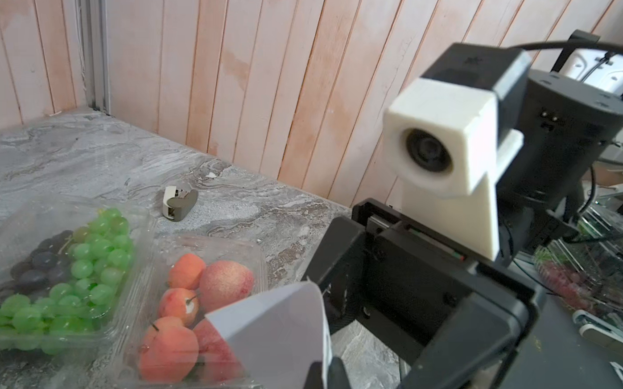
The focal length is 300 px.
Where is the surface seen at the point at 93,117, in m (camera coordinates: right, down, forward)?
(-0.449, -0.149, 0.649)

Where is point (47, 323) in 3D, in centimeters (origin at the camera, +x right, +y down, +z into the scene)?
(-22.7, 10.5, 26.9)

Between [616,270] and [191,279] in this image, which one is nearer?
[191,279]

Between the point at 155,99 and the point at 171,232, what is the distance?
38.9cm

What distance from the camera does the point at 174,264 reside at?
1.187ft

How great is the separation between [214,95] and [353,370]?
1.919 feet

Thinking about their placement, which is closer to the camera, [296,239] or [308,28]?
[296,239]

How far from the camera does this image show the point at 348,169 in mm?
708

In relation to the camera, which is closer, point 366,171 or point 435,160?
point 435,160

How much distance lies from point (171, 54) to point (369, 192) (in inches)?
20.54

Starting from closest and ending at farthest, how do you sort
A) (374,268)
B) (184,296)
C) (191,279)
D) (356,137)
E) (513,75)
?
(513,75), (374,268), (184,296), (191,279), (356,137)

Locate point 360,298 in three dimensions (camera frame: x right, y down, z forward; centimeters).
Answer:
(2.8, 5.5, 16.7)

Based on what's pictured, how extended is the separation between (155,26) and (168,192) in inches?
14.50

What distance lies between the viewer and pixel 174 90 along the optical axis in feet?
2.281

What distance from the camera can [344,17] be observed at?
0.582 m

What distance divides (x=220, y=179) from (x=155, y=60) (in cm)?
29.6

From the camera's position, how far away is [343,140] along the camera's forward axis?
26.79 inches

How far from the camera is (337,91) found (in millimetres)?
640

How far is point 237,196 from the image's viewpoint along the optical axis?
22.71 inches

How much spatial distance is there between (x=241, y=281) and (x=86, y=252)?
16.0cm

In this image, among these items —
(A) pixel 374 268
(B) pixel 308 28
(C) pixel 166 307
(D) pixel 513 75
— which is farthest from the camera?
(B) pixel 308 28

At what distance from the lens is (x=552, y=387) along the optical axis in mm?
428

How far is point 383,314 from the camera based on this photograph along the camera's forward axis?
0.169 m
